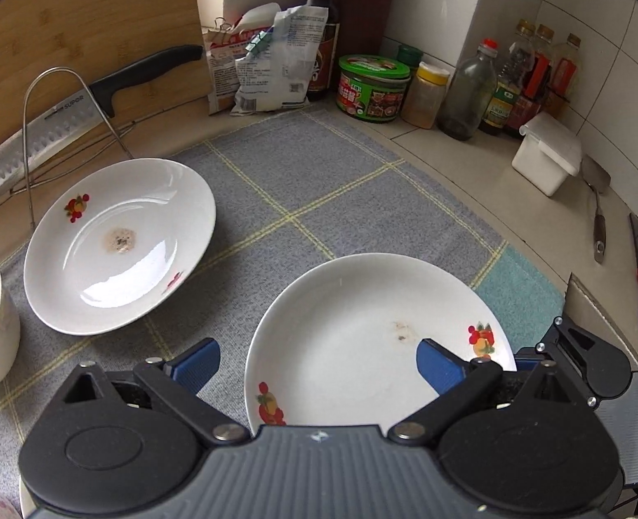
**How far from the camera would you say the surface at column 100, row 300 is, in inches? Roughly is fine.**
8 inches

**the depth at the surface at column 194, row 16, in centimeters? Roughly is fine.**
25 centimeters

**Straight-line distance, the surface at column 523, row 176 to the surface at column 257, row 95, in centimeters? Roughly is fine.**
42 centimeters

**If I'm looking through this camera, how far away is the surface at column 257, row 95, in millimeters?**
363 millimeters

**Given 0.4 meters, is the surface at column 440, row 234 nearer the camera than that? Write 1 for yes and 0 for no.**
1

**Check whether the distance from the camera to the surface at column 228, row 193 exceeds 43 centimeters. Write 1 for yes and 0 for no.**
0

